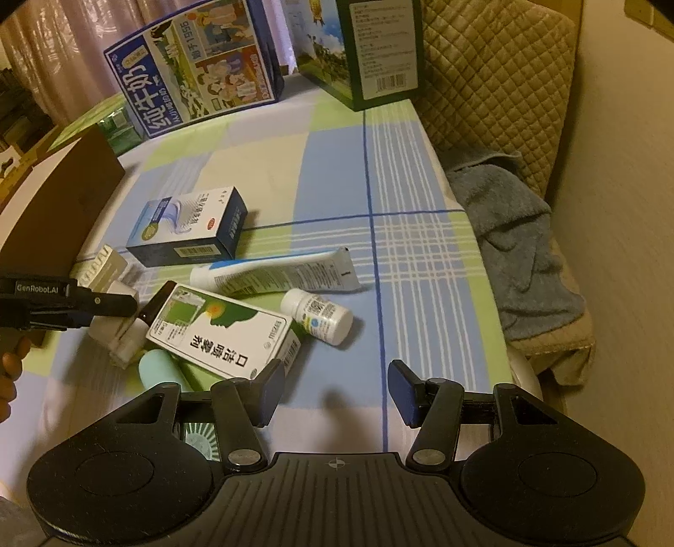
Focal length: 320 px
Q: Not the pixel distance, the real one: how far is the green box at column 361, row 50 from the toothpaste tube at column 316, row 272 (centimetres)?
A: 32.5 centimetres or so.
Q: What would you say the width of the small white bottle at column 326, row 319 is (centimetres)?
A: That'd be about 2.5 centimetres.
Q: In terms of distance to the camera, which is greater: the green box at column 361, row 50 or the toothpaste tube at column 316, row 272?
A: The green box is further.
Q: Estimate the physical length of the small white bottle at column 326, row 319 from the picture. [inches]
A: Probably 2.1 inches.
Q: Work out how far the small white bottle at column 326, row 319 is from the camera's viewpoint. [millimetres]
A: The camera is 209 millimetres from the small white bottle at column 326, row 319.
